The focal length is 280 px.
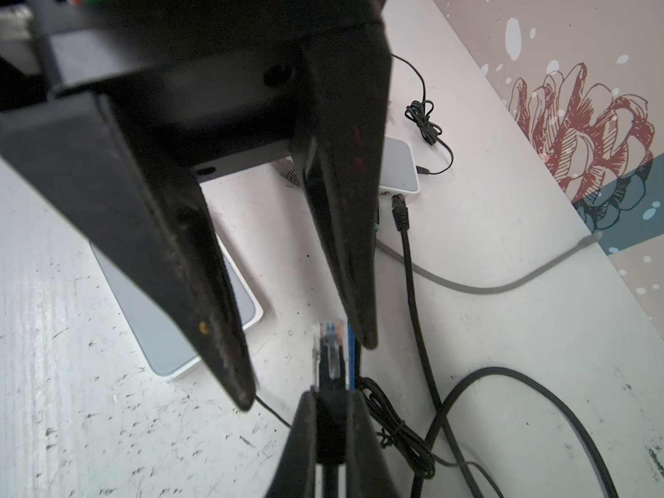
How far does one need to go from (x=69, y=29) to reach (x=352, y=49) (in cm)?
5.5

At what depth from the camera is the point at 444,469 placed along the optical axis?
208 mm

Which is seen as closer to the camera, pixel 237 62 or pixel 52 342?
pixel 237 62

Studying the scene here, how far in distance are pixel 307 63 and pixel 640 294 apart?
0.568 metres

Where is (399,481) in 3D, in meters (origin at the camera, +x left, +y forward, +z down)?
(-0.046, 0.196, 0.150)

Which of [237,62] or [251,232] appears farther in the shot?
[251,232]

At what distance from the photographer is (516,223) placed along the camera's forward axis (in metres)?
0.354

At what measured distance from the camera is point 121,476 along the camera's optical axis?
6.00 inches

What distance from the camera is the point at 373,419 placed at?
200mm

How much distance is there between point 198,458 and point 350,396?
13.5 centimetres

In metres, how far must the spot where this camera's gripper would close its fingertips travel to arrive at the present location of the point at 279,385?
0.112

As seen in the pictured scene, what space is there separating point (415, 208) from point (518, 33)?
16.64 inches

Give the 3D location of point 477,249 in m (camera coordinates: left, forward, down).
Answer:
(-0.162, 0.312, 0.000)

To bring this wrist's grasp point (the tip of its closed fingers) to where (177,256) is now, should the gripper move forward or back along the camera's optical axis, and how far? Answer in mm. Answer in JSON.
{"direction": "back", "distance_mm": 31}

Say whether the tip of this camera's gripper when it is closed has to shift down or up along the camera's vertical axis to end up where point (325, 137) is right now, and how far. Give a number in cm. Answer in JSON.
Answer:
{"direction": "up", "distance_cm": 7.4}

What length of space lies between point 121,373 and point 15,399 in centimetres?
4.7

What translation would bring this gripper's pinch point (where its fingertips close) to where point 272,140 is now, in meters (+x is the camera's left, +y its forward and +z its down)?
(0.021, 0.007, -0.086)

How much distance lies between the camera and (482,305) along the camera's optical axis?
283 mm

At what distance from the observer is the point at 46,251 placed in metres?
0.180

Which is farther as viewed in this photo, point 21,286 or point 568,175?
point 568,175

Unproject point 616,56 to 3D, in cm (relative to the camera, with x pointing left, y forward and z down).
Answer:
(-39.5, 38.5, -25.1)

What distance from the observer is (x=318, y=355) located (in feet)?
0.319

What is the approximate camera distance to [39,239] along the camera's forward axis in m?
0.182

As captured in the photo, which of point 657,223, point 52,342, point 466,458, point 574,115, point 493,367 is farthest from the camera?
point 574,115

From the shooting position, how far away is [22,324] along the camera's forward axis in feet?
0.534

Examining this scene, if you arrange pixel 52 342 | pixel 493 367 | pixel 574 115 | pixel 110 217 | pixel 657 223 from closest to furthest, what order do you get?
1. pixel 110 217
2. pixel 52 342
3. pixel 493 367
4. pixel 657 223
5. pixel 574 115

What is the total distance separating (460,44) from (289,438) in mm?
649
